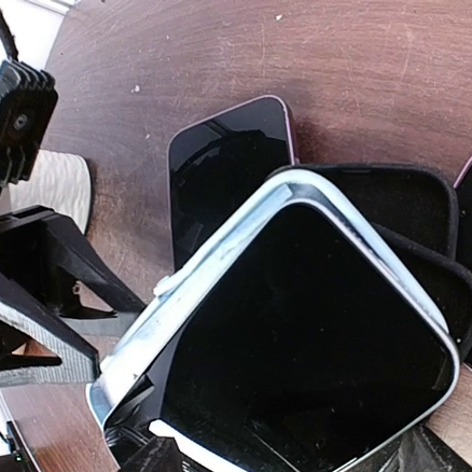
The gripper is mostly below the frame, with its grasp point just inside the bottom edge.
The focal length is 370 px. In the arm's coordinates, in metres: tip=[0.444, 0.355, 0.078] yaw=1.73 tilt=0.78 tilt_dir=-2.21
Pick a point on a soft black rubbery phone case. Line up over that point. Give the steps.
Soft black rubbery phone case: pixel (400, 200)
Going straight down, the gripper lands at: (314, 438)
Offset right in the image ≈ 0.019 m
Offset up in the image ≈ 0.077 m
Image right, in the arm's axes = (cos(yaw), sin(yaw)) = (cos(1.73), sin(1.73)) = (-0.159, 0.987)
Image up, in the arm's axes = (-sin(yaw), cos(yaw)) = (-0.987, -0.159)
Move = offset right × image right + offset up × image up = 0.019 × (-0.159, 0.987) + 0.077 × (-0.987, -0.159) = (-0.079, 0.007) m
Target = tip + move = (0.444, 0.355) + (-0.079, 0.007) = (0.365, 0.362) m
Length of the move = √((-0.079)² + 0.007²) = 0.079 m
Lined up before moving (within 0.02 m)? 0.079 ≥ 0.02, so no
